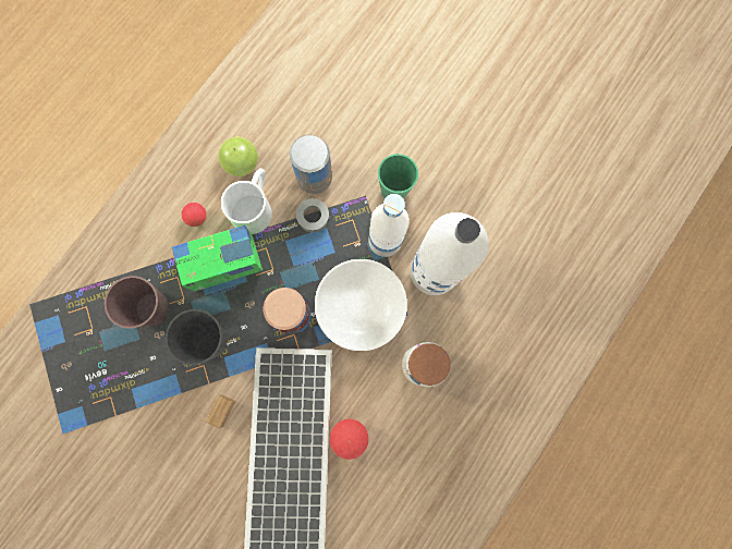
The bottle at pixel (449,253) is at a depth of 76.9 cm.
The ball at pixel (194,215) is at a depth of 99.9 cm.
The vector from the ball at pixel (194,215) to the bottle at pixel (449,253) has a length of 47.4 cm.
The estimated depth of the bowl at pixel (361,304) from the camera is 101.4 cm.
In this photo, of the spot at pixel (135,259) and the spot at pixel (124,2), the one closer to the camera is the spot at pixel (135,259).
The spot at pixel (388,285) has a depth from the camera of 100.7 cm.
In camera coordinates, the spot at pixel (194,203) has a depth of 101.0 cm.
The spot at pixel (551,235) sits 104.9 cm from the camera.
